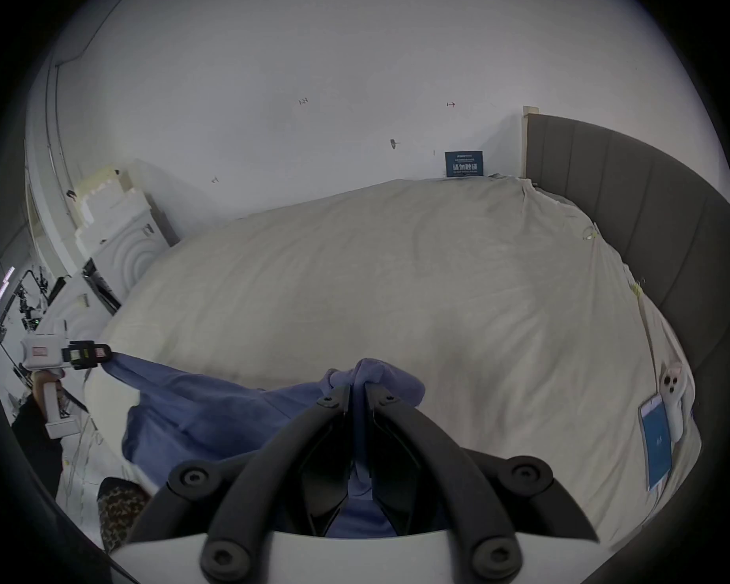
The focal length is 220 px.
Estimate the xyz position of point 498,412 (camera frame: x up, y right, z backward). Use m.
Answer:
(-0.149, 0.167, -0.221)

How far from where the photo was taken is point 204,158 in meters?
0.878

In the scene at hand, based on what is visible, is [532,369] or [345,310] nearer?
[532,369]

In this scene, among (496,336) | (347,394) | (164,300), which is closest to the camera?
(347,394)

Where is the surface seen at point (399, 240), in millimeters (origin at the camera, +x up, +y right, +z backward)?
(123, 83, -523)

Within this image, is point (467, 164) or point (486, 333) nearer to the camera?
point (486, 333)

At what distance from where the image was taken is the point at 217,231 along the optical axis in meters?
0.991

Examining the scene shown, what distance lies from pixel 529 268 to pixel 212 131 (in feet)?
4.647

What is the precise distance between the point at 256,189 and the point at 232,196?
0.572 ft

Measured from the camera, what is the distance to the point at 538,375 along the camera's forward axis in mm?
231

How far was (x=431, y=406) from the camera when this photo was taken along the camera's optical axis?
0.829ft

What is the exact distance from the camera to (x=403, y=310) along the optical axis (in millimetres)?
370

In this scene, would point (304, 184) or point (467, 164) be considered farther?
point (304, 184)

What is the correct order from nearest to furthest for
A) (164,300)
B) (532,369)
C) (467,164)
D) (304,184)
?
1. (532,369)
2. (164,300)
3. (467,164)
4. (304,184)

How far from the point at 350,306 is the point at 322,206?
586 mm

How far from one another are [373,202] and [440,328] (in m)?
0.571

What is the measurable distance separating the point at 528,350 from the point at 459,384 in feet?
0.379

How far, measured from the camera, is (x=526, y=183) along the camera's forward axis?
0.598m

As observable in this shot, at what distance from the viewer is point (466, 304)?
34.6 centimetres

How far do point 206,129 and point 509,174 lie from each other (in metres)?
1.539

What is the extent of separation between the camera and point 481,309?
13.03 inches

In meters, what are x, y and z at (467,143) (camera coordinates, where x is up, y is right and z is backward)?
(0.642, 0.448, -0.773)

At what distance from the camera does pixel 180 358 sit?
0.382 metres
